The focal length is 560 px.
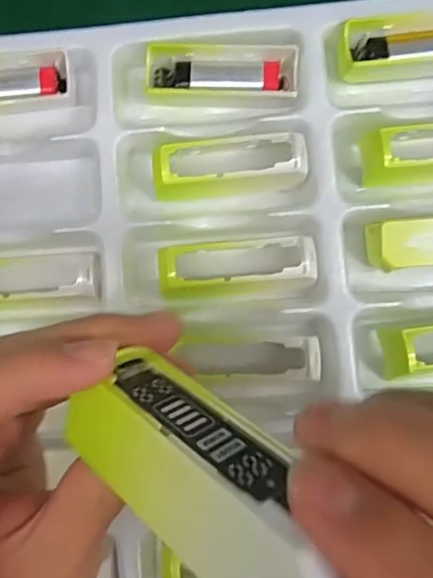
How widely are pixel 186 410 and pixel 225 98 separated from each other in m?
0.206

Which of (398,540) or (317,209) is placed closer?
(398,540)

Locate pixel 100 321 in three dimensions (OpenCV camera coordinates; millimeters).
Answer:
(-34, 9, 161)

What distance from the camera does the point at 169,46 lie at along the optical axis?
0.294 metres

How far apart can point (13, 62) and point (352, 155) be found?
193 mm

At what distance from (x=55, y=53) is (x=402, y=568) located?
0.285 meters

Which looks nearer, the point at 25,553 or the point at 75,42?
the point at 25,553

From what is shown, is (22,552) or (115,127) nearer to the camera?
(22,552)

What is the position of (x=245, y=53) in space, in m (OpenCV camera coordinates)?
(0.015, -0.126, 0.296)

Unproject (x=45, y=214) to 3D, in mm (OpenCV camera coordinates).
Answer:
(-99, -43, 315)

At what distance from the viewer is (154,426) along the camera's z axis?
13.2 cm

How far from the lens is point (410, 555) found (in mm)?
96

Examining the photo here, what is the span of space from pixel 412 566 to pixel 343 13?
0.279 metres

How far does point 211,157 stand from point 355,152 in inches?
3.10

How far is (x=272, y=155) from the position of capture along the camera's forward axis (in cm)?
30.6

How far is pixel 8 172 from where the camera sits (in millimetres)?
303

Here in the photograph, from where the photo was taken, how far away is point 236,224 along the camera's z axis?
29.6 centimetres

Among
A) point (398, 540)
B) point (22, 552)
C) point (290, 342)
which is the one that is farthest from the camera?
point (290, 342)

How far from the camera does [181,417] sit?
138 mm

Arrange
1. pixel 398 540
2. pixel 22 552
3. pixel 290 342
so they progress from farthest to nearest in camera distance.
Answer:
pixel 290 342
pixel 22 552
pixel 398 540

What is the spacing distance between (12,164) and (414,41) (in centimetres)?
22.6

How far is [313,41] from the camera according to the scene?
294mm

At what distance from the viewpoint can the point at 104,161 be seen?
290mm
